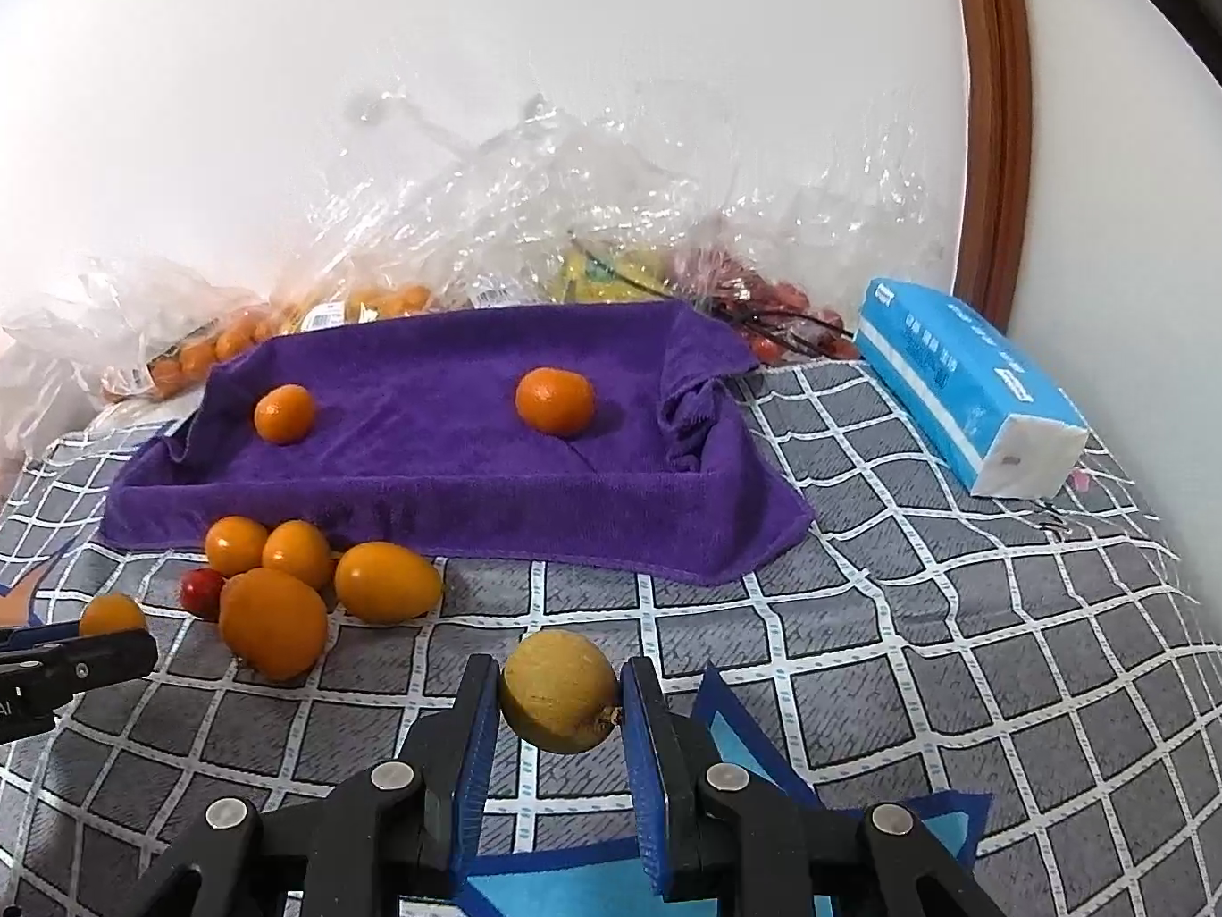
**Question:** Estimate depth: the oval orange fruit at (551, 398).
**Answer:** 27.6 centimetres.

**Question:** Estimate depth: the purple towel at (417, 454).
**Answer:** 29.5 centimetres.

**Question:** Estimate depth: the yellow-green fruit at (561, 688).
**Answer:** 10.9 centimetres.

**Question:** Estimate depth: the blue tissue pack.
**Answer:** 20.5 centimetres.

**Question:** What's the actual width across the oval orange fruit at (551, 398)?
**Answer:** 4.3 centimetres.

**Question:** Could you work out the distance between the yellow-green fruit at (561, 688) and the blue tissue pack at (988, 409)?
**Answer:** 24.8 centimetres.

